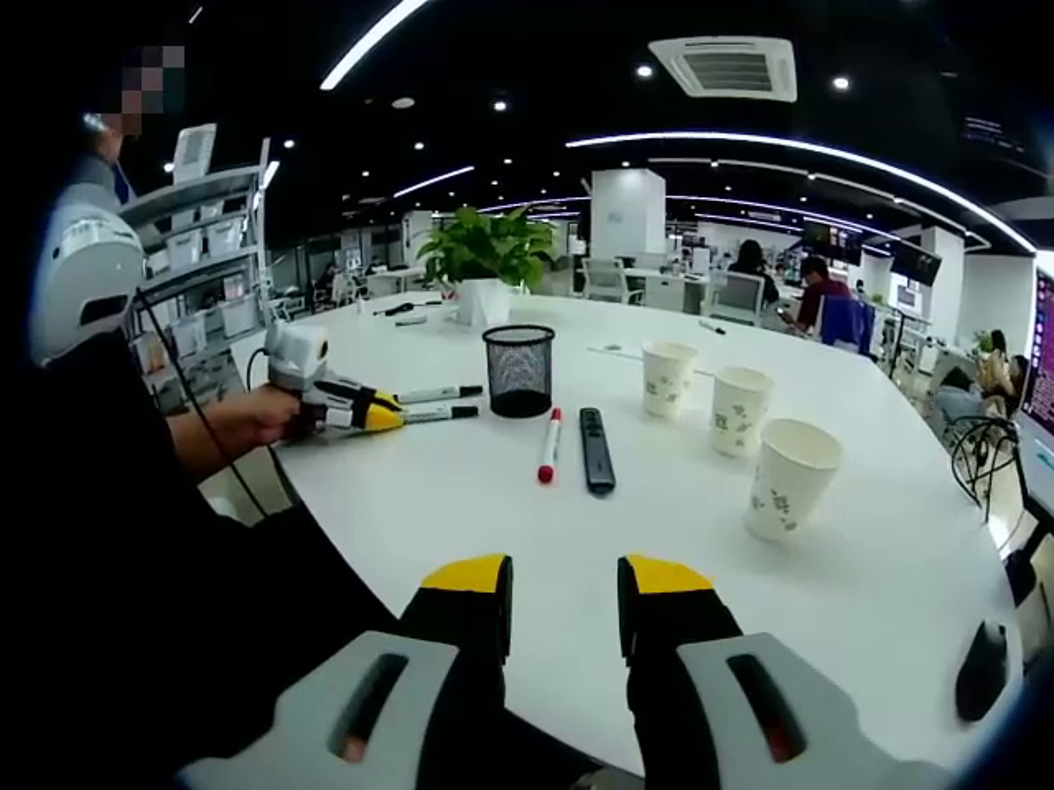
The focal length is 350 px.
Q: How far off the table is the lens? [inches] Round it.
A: 8 inches
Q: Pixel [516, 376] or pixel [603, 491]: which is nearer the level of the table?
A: pixel [603, 491]
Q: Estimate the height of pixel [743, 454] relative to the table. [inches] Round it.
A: 0 inches
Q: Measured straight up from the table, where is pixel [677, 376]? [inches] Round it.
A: 2 inches
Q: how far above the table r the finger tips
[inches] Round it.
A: 4 inches
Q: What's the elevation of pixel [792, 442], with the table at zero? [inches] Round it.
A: 3 inches
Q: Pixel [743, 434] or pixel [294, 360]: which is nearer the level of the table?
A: pixel [743, 434]
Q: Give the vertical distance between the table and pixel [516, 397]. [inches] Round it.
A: 1 inch
